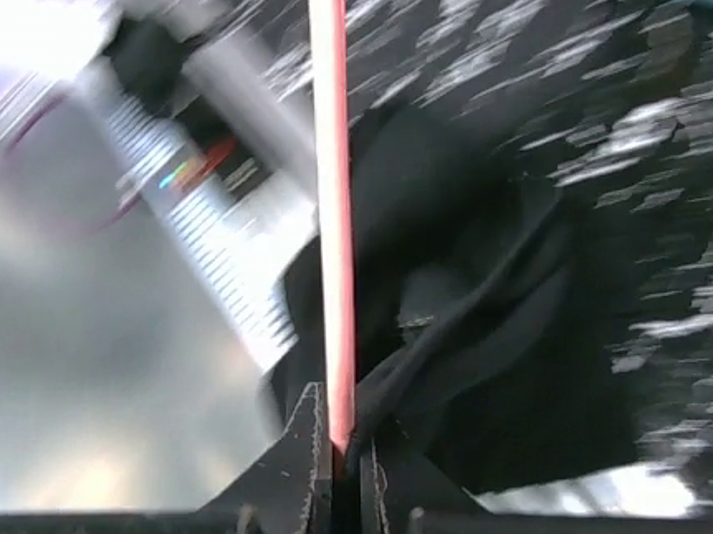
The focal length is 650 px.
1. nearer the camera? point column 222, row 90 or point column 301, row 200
point column 301, row 200
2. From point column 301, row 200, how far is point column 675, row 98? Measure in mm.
321
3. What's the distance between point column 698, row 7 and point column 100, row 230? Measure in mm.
598
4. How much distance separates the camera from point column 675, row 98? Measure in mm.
504
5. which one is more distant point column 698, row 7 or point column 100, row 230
point column 100, row 230
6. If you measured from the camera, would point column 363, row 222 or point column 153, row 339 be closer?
point column 363, row 222
